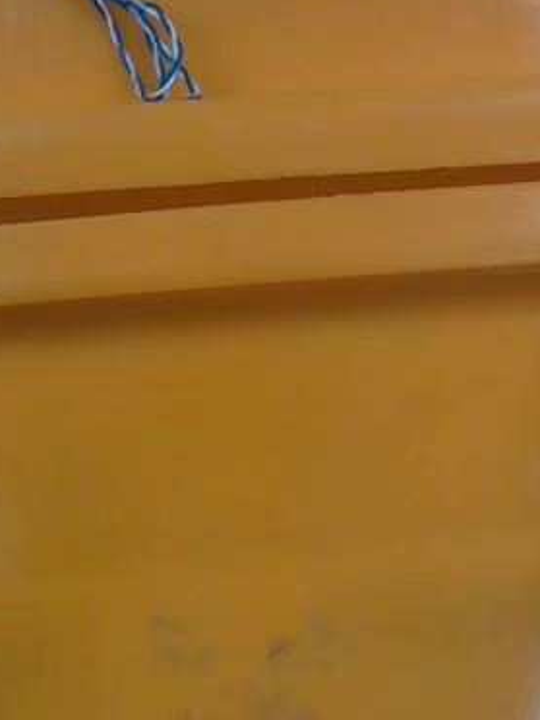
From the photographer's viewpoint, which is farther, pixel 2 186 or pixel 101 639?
pixel 101 639

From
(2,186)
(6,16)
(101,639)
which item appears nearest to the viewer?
(2,186)

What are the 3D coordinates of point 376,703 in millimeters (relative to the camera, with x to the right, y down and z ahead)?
(34, 109, 233)

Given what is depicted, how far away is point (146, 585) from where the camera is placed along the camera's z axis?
0.223 metres

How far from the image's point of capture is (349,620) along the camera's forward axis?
22.9 centimetres

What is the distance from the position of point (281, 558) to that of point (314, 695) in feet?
0.157

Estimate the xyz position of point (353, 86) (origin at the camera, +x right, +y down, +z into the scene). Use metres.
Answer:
(0.021, -0.070, 0.207)

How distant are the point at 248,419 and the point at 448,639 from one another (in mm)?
94

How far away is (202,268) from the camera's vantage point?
0.485ft

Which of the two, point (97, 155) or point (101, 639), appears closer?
point (97, 155)

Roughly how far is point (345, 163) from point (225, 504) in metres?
0.111

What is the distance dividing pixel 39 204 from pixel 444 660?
0.590 ft

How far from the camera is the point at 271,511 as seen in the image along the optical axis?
0.730 ft

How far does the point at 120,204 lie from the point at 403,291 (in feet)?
0.315

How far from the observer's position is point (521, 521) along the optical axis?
22.8 centimetres

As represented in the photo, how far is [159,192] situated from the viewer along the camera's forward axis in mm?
147

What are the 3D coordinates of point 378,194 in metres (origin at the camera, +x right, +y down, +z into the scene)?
(0.020, -0.030, 0.149)

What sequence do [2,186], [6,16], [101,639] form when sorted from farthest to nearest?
[101,639] > [6,16] > [2,186]

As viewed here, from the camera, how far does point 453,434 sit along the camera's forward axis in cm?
22.3

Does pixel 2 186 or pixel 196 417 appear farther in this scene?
pixel 196 417

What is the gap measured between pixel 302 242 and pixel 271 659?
14.0 cm

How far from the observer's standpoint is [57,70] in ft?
0.662

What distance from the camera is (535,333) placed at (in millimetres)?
221
